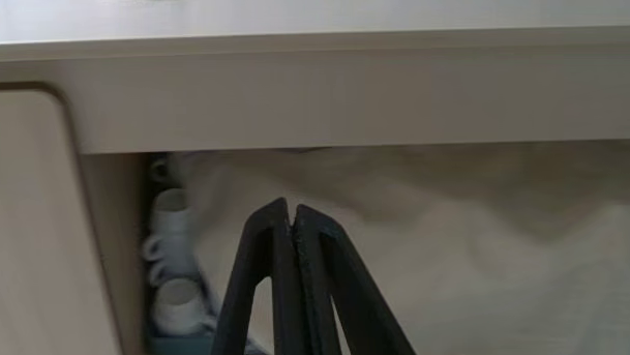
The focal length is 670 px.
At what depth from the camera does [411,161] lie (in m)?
0.853

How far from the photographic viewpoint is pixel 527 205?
2.760ft

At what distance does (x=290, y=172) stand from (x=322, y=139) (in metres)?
0.277

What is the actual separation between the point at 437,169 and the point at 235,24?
0.394 metres

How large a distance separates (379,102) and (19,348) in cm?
46.4

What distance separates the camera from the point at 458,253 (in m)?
0.823

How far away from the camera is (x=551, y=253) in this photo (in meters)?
0.825

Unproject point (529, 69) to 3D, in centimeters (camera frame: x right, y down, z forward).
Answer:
(16.5, -8.2, 56.7)

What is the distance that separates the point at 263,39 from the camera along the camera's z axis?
525 mm

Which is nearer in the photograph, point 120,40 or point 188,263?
point 120,40

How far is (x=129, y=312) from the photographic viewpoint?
769mm

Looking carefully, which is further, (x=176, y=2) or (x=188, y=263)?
(x=188, y=263)

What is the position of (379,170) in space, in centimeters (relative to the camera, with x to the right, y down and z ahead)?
(7.7, -0.7, 86.3)

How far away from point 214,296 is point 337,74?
1.323ft

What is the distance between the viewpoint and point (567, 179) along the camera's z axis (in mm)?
862

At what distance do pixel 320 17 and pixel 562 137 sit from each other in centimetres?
23.8

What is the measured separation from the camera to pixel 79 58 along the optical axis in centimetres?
51.6

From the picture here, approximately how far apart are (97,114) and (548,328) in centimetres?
59.9

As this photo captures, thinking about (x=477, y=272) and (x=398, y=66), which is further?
(x=477, y=272)

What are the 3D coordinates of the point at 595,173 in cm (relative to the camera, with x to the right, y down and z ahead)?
(33.3, -0.2, 86.4)

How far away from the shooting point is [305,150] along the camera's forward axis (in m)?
0.884
